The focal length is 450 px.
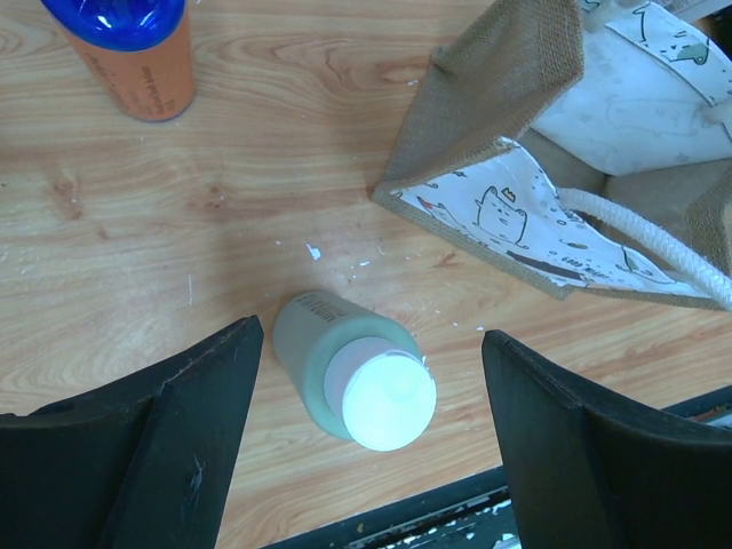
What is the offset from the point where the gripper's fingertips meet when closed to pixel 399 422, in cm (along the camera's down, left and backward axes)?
(4.8, -1.3, -5.6)

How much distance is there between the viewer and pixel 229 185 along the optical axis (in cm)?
32.0

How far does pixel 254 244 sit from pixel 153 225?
69 millimetres

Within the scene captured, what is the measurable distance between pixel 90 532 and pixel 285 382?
28.3 centimetres

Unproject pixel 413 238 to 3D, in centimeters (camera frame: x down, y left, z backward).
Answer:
(-3.3, -3.4, -37.3)

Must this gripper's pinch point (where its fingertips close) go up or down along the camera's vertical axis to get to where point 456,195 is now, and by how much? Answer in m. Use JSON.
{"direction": "up", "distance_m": 0.075}

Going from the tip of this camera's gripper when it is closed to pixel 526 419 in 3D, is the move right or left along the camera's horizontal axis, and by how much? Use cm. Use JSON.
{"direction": "right", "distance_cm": 3.7}

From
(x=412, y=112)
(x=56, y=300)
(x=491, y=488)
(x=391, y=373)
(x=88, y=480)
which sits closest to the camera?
(x=88, y=480)

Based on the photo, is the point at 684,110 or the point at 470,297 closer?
the point at 684,110

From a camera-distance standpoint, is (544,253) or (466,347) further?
(466,347)

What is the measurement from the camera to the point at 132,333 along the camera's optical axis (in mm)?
306

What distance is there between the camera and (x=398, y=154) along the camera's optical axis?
357 millimetres

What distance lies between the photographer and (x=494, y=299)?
1.331 feet

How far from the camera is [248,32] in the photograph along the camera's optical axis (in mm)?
315

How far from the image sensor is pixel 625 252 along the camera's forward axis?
0.258m

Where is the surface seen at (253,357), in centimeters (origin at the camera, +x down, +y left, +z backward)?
(2.5, 3.8, -14.3)

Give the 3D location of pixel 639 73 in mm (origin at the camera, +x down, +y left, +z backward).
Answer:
(-138, -180, -297)

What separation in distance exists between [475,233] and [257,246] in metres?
0.166

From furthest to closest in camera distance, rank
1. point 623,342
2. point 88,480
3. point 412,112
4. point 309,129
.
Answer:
1. point 623,342
2. point 412,112
3. point 309,129
4. point 88,480

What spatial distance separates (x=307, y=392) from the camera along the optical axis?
22.6 centimetres

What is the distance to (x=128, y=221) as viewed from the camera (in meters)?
0.300

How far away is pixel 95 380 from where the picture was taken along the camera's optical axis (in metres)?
0.301

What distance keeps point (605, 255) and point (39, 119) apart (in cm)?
36.3

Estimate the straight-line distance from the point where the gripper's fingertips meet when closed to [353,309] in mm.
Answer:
115

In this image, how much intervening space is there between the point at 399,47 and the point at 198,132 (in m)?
0.171

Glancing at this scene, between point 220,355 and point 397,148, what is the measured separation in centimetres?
28.2
